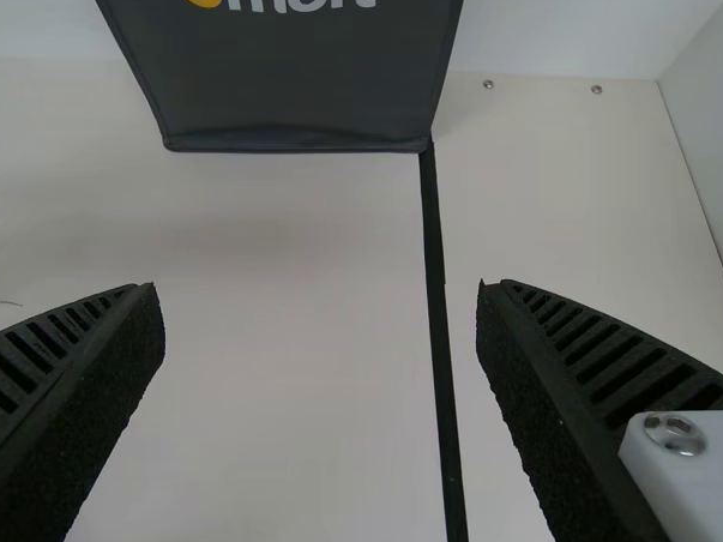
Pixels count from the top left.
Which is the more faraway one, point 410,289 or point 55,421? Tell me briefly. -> Of point 410,289 and point 55,421, the one sitting further away is point 410,289.
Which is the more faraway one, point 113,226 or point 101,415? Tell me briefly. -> Of point 113,226 and point 101,415, the one sitting further away is point 113,226.
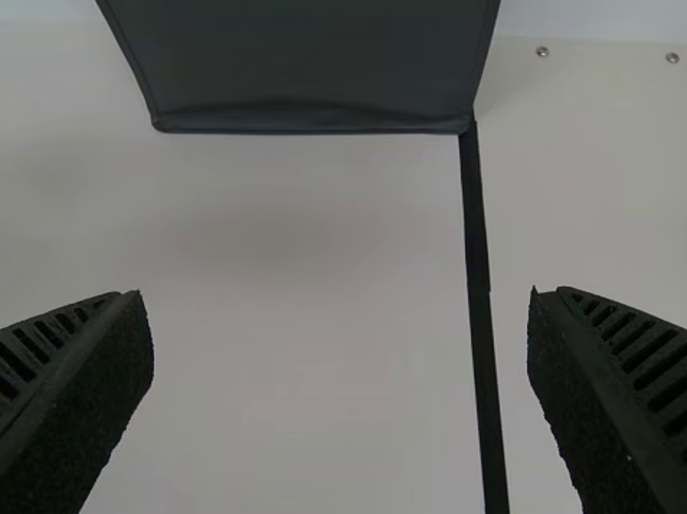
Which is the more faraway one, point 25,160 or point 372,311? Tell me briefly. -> Of point 25,160 and point 372,311, the one sitting further away is point 25,160.
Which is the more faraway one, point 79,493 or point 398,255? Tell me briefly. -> Of point 79,493 and point 398,255, the one sitting further away is point 398,255.
